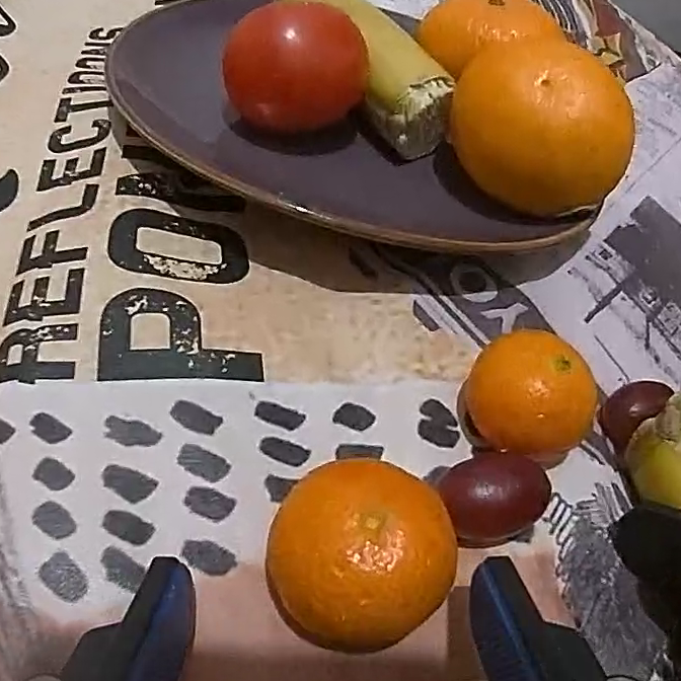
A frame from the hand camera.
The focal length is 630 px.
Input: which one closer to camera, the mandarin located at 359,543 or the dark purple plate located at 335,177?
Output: the mandarin
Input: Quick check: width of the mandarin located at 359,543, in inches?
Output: 1.5 in
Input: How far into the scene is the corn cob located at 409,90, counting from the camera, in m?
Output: 0.190 m
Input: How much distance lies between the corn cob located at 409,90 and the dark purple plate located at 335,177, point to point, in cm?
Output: 4.1 cm
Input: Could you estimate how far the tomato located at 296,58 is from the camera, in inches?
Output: 6.7 in
